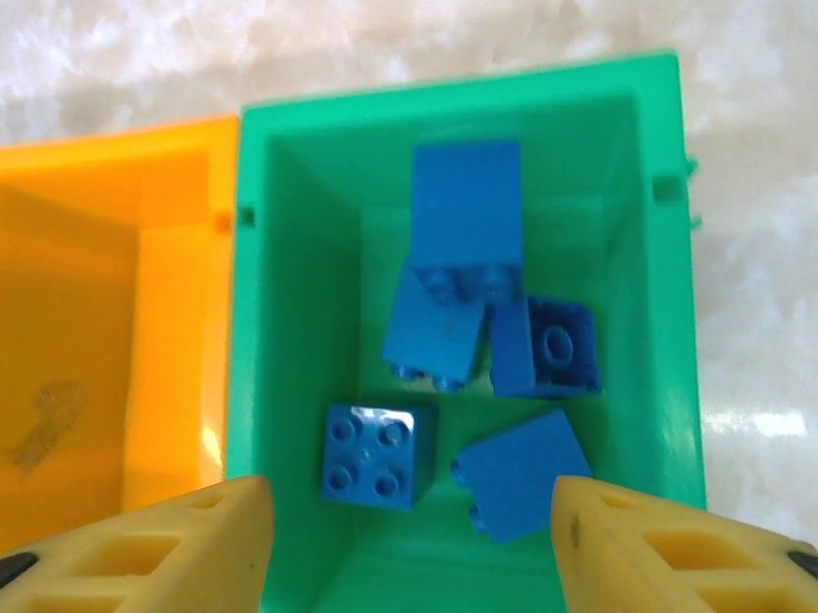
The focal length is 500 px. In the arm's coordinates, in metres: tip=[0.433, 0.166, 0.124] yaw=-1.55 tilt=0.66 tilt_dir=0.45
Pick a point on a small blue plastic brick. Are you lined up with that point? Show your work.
Small blue plastic brick: at (509, 471)
Where the gripper would land, going straight down: (480, 449)
Gap right in the picture ≈ 0.009 m
Gap up in the picture ≈ -0.006 m
Picture right, in the arm's axes = (cos(yaw), sin(yaw)) = (cos(-1.55), sin(-1.55)) = (0.021, -1.000)
Picture up, in the arm's axes = (-sin(yaw), cos(yaw)) = (1.000, 0.021)
Move = gap right × picture right + gap up × picture up = 0.009 × (0.021, -1.000) + (-0.006) × (1.000, 0.021) = (-0.006, -0.009) m
New position = tip + move = (0.433, 0.166) + (-0.006, -0.009) = (0.427, 0.157) m
Length of the move = √((-0.006)² + (-0.009)²) = 0.011 m
Lined up (within 0.02 m)? 0.011 < 0.02, so yes
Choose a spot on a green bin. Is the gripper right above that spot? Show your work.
Green bin: at (325, 165)
Where the gripper would land, going straight down: (480, 449)
Gap right in the picture ≈ -0.045 m
Gap up in the picture ≈ 0.094 m
Picture right, in the arm's axes = (cos(yaw), sin(yaw)) = (cos(-1.55), sin(-1.55)) = (0.021, -1.000)
Picture up, in the arm's axes = (-sin(yaw), cos(yaw)) = (1.000, 0.021)
Move = gap right × picture right + gap up × picture up = -0.045 × (0.021, -1.000) + 0.094 × (1.000, 0.021) = (0.093, 0.047) m
New position = tip + move = (0.433, 0.166) + (0.093, 0.047) = (0.526, 0.213) m
Length of the move = √(0.093² + 0.047²) = 0.104 m
Lined up (within 0.02 m)? 0.104 ≥ 0.02, so no
